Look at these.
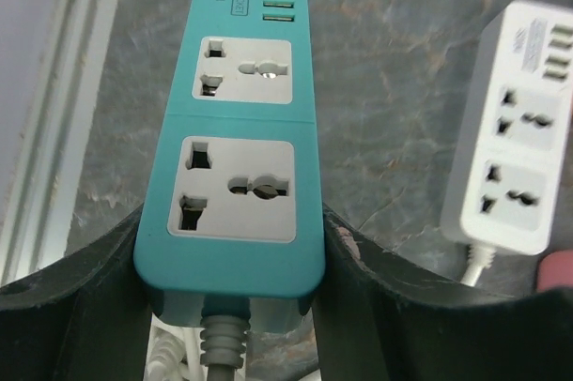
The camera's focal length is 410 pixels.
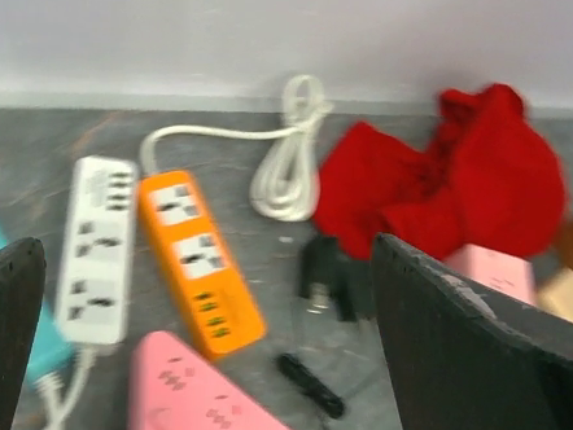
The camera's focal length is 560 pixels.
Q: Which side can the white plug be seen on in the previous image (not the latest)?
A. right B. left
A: A.
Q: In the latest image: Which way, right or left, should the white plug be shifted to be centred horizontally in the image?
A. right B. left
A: A.
